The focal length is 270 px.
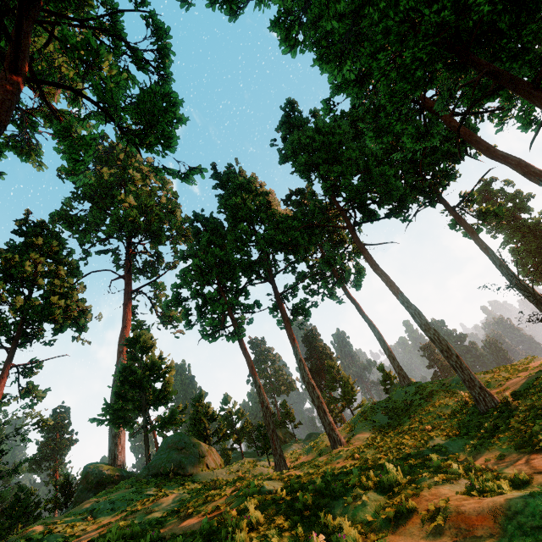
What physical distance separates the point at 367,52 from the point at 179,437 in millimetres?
27797

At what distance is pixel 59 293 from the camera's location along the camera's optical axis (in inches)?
1018

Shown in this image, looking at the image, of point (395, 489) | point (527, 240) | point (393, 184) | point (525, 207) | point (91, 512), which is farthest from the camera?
point (525, 207)

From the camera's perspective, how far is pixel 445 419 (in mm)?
15875

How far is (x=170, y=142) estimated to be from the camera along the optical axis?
9.81 meters

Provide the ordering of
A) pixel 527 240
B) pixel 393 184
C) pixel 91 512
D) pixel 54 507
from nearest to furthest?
pixel 91 512
pixel 393 184
pixel 54 507
pixel 527 240

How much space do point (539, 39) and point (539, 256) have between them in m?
50.7

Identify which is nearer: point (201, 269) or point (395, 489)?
point (395, 489)

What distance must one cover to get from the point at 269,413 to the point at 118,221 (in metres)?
31.4

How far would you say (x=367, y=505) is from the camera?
23.9ft

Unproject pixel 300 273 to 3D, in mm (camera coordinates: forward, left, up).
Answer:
(32406, -3494, -354)

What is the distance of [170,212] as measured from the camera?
41406mm

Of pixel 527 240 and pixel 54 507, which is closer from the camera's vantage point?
pixel 54 507

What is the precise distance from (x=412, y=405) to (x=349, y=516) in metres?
16.2

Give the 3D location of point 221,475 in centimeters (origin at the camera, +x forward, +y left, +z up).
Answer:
(1983, 362, -1496)

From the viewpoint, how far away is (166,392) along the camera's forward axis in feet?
84.4

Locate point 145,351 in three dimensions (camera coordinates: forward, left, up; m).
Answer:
(28.36, 13.16, -8.37)

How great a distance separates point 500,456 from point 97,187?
169 ft

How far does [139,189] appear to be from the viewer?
137 feet

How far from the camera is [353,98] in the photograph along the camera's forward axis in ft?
45.0

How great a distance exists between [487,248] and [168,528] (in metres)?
27.3

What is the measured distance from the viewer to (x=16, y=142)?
1555 centimetres

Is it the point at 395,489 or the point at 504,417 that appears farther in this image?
the point at 504,417
